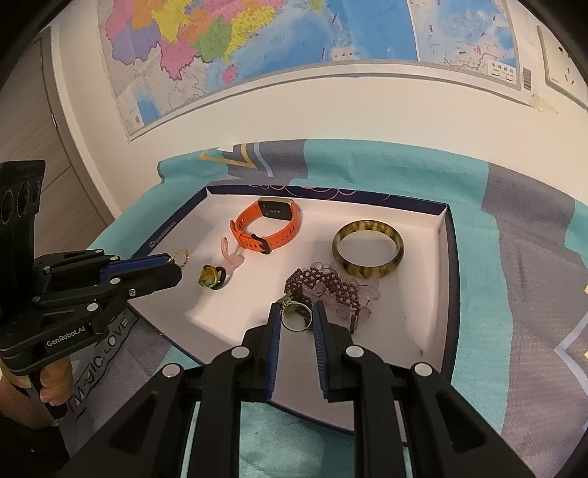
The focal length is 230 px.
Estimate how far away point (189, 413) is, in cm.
6.1
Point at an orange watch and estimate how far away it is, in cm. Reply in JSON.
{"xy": [274, 208], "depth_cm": 23.3}
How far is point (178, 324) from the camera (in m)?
0.17
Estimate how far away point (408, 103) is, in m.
0.20
